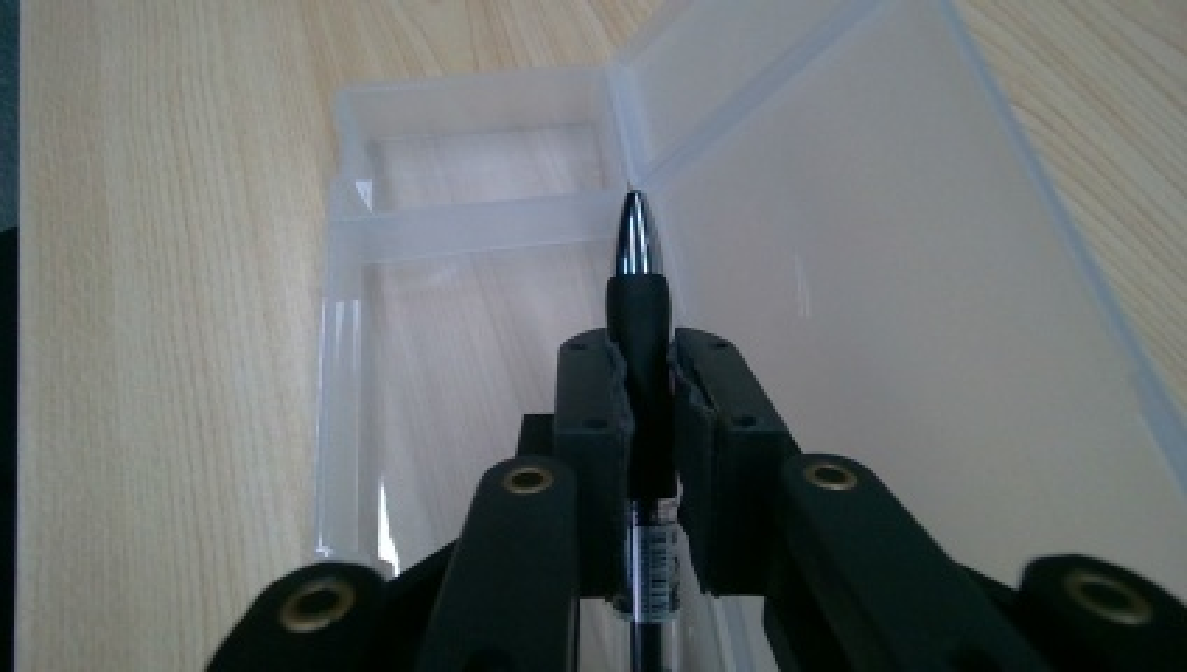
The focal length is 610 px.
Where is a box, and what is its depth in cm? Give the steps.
Pixel: (874, 256)
Edges: (329, 274), (1113, 299)
Span in the image = sqrt((1113 - 329)**2 + (299 - 274)**2) = 784 px
Real span ~ 20.6 cm
Depth = focal length * real span / span in the image = 610 * 20.6 / 784 = 16.0 cm
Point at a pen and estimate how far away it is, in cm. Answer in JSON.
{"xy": [636, 287], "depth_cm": 10.1}
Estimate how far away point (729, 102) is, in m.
0.18
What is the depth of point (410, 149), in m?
0.17
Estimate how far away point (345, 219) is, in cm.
16.4
